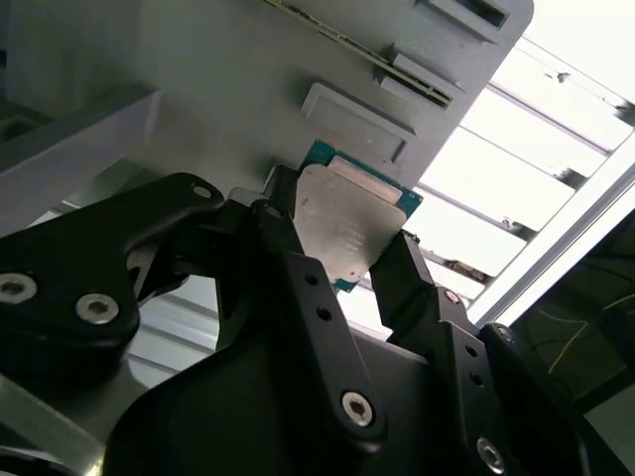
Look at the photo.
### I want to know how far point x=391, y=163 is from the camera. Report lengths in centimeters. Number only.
20.2

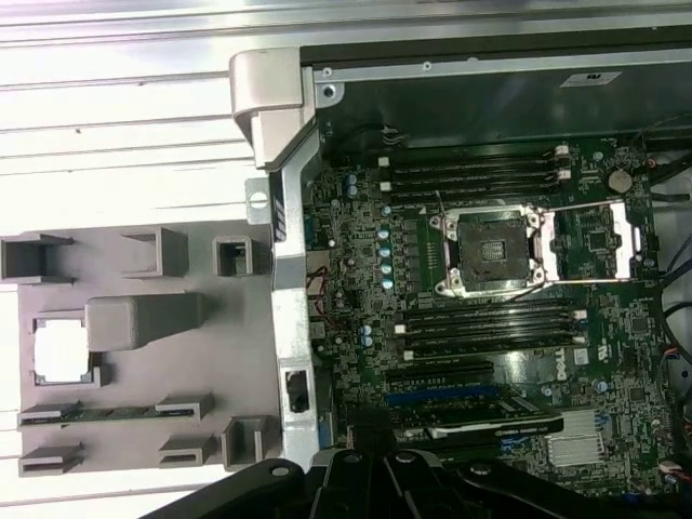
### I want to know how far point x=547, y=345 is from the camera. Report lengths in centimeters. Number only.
34.9

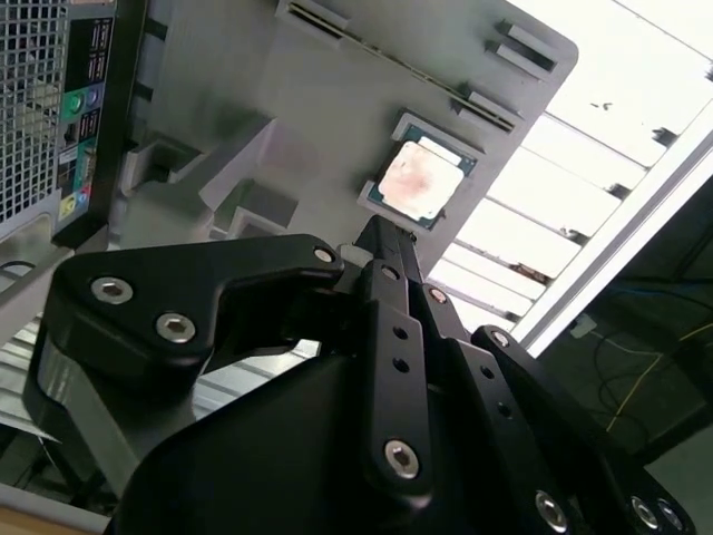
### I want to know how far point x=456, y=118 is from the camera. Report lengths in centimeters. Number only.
26.8

